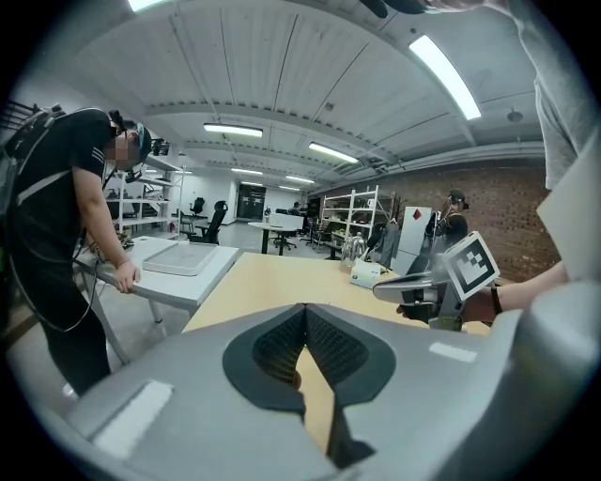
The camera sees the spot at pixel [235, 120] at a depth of 226 centimetres.
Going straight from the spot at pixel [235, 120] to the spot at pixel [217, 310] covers 342 centimetres.
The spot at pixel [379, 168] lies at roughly 314 centimetres from the camera.
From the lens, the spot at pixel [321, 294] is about 52 centimetres away.
